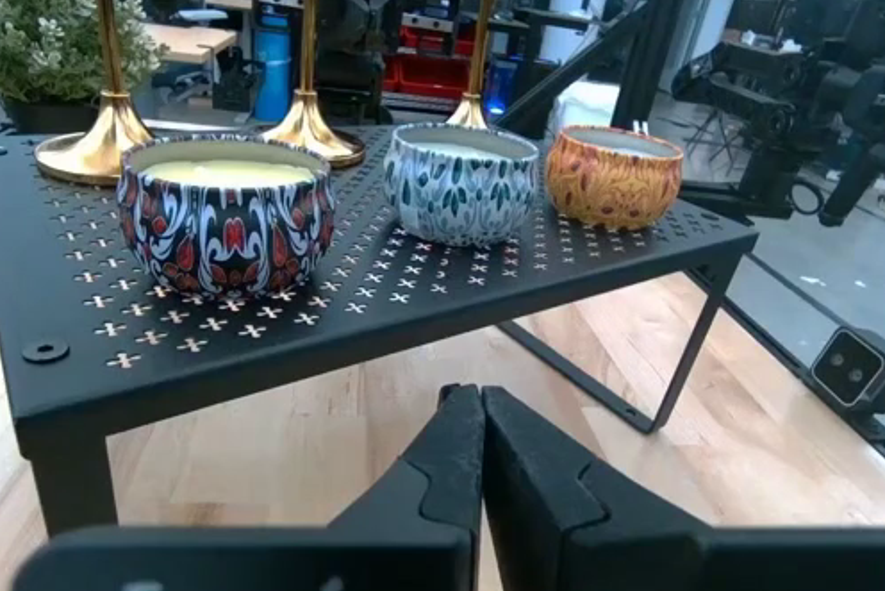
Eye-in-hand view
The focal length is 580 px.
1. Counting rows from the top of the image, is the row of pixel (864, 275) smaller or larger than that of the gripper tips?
smaller
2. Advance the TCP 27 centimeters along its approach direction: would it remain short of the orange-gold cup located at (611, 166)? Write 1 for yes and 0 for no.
0
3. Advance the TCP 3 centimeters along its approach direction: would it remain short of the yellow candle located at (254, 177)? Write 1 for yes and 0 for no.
1
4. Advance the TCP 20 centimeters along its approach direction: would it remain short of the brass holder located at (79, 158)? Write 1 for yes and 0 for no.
0
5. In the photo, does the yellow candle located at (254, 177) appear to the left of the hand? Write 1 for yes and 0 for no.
1
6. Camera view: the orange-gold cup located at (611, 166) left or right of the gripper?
right
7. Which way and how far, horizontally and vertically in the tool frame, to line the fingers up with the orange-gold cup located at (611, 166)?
6.6 centimeters right, 3.2 centimeters up
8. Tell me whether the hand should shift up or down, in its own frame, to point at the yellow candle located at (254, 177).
up
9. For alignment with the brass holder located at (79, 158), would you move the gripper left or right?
left
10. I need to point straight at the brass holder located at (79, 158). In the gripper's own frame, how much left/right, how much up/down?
15.6 centimeters left, 3.6 centimeters up
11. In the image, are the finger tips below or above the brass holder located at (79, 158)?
below
